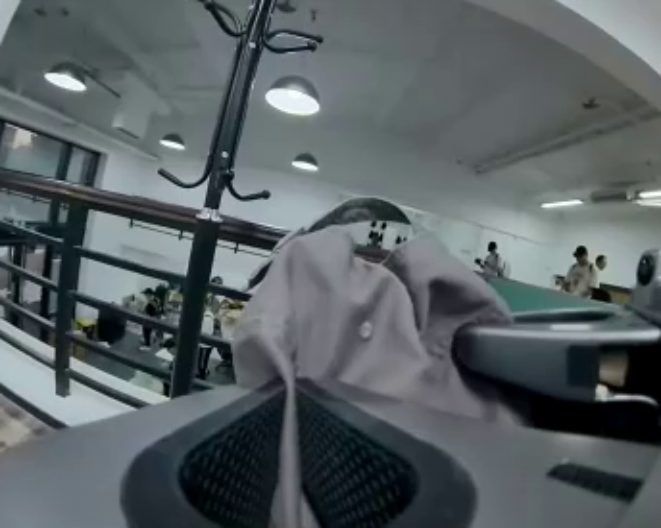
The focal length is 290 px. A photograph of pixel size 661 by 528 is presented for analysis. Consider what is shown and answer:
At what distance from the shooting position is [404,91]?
384.0cm

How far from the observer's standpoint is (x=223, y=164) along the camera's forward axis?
510 mm

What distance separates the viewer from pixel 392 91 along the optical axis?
12.816 ft

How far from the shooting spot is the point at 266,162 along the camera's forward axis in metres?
5.582

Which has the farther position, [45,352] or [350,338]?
[45,352]

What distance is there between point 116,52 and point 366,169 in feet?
16.287

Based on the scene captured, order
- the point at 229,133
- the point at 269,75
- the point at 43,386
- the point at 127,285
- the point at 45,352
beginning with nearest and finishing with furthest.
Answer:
the point at 229,133 < the point at 43,386 < the point at 45,352 < the point at 269,75 < the point at 127,285

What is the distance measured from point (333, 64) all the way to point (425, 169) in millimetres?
3203

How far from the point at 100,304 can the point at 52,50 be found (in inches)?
181.71

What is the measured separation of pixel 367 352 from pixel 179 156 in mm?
6516

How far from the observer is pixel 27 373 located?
0.873 m

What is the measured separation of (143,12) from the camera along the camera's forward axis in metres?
2.275

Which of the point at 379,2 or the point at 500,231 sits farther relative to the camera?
the point at 500,231

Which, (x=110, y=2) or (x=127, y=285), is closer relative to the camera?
(x=110, y=2)

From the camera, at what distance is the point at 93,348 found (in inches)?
34.21

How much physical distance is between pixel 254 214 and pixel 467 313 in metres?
5.978

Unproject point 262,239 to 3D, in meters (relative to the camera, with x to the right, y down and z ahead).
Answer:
(-0.206, -0.075, 0.860)

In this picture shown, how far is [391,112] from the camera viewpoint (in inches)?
178.71

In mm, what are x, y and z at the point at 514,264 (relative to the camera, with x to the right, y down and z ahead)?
(4347, 52, 6487)

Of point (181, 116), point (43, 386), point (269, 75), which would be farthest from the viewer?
point (181, 116)

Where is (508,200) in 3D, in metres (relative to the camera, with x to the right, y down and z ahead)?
(4.080, -1.370, 6.167)

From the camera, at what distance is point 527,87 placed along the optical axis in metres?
3.103

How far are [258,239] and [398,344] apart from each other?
76.7cm
